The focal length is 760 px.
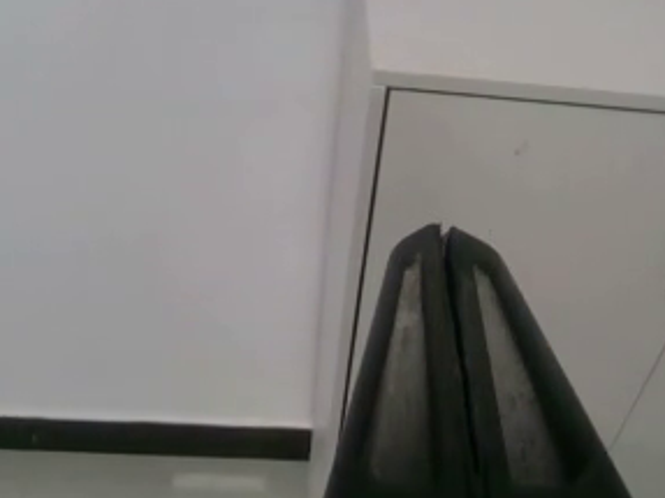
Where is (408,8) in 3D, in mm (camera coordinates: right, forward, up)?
(48, 475, 149)

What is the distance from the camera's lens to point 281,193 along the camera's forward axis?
2.615 feet

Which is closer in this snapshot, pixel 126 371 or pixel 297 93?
pixel 297 93

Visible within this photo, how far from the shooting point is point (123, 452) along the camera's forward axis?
3.466 feet

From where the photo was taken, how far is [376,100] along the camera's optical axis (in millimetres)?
407

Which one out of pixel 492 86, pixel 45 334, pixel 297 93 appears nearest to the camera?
pixel 492 86

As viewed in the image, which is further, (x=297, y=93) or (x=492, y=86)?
(x=297, y=93)

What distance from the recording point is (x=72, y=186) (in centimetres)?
79.4

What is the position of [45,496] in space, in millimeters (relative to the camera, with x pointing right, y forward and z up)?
(-381, 1015, -330)

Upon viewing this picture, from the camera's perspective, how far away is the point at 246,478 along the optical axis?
3.438ft

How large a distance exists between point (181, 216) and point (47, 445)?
44.8 centimetres

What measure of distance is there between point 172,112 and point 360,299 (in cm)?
34.4

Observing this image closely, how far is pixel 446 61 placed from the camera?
41.5 centimetres

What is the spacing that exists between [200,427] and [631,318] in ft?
2.177

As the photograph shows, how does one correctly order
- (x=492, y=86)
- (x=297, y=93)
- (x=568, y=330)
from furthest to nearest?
(x=297, y=93), (x=568, y=330), (x=492, y=86)

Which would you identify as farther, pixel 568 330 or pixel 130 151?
pixel 130 151

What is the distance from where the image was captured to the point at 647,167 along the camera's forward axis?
44.8cm

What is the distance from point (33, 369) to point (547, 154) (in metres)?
0.761

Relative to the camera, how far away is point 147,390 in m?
0.999

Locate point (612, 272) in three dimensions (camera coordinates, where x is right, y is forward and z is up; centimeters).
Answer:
(19.0, 50.3, -1.6)

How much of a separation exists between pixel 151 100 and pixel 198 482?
553mm

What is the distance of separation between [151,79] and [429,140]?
380 millimetres

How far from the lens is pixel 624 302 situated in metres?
0.523
